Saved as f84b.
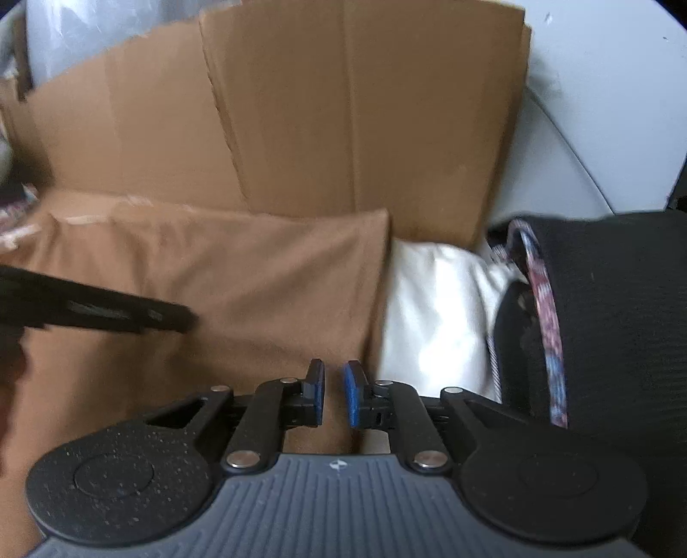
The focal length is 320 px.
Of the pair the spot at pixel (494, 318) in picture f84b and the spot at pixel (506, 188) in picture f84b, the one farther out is the spot at pixel (506, 188) in picture f84b.
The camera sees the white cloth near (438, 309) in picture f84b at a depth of 212 millimeters.
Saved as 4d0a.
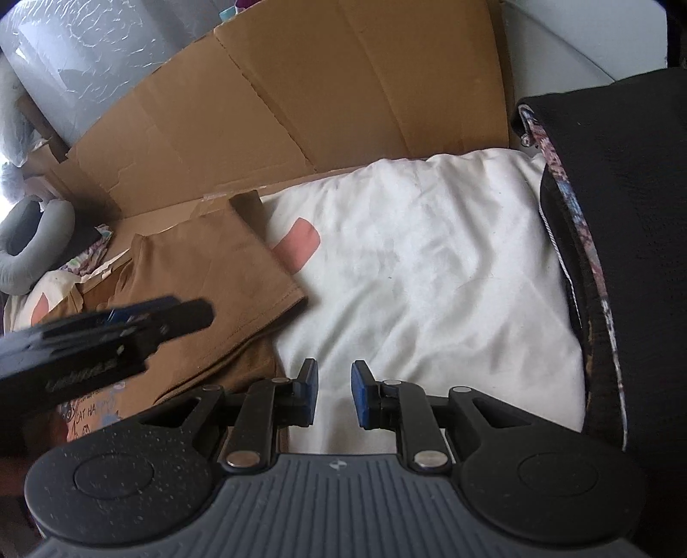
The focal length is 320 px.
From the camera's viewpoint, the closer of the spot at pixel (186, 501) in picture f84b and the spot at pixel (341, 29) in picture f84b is the spot at pixel (186, 501) in picture f84b.
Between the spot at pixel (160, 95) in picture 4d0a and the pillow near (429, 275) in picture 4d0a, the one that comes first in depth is the pillow near (429, 275) in picture 4d0a.
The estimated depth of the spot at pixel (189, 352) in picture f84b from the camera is 187 millimeters.
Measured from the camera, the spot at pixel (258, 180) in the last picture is 414 millimeters away.
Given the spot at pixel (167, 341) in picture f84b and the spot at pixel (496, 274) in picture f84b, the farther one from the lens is the spot at pixel (496, 274) in picture f84b.
